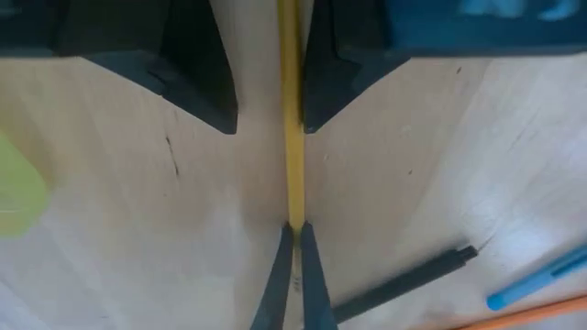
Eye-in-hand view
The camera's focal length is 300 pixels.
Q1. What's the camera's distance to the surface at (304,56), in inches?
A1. ~2.9 in

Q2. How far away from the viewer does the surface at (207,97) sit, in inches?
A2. ~2.5 in

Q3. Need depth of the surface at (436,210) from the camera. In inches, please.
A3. ~4.2 in

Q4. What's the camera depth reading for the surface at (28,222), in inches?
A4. ~4.2 in

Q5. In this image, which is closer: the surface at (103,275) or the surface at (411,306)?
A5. the surface at (103,275)

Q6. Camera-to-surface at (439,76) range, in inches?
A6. ~3.1 in

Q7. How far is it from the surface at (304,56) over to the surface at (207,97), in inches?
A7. ~1.0 in

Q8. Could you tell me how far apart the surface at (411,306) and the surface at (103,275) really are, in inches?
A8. ~5.8 in

